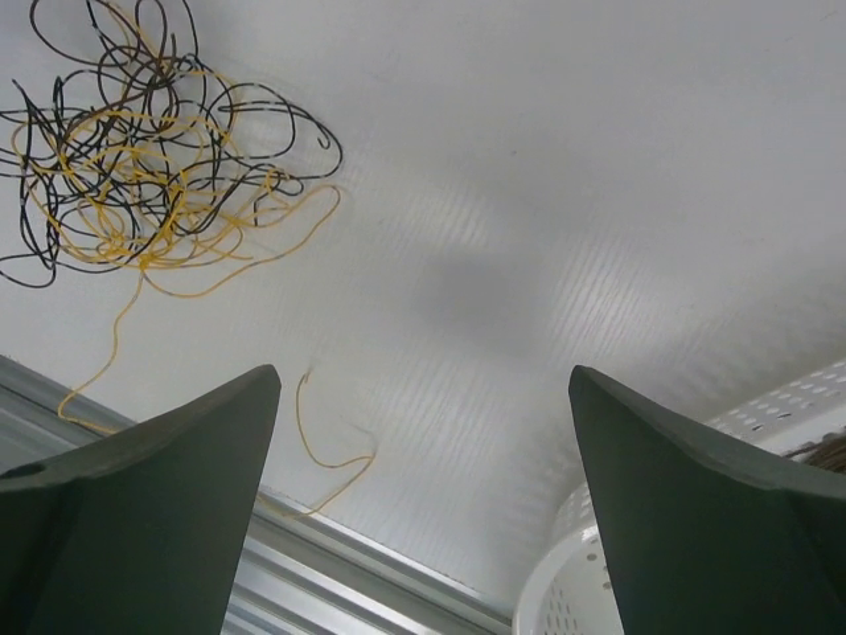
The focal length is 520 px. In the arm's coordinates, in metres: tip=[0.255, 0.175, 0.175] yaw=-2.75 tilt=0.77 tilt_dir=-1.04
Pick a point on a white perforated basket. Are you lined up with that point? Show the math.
White perforated basket: at (569, 594)
Going straight down, the gripper lands at: (464, 312)
Error right in the image ≈ 0.066 m
Error up in the image ≈ -0.170 m
Image right, in the arm's axes = (cos(yaw), sin(yaw)) = (cos(-2.75), sin(-2.75)) = (-0.924, -0.382)
Image up, in the arm's axes = (-sin(yaw), cos(yaw)) = (0.382, -0.924)
Move = error right × image right + error up × image up = 0.066 × (-0.924, -0.382) + (-0.170) × (0.382, -0.924) = (-0.126, 0.132) m
Goal = tip + move = (0.255, 0.175) + (-0.126, 0.132) = (0.129, 0.307) m
Length of the move = √((-0.126)² + 0.132²) = 0.182 m
Lined up (within 0.02 m)? 0.182 ≥ 0.02, so no
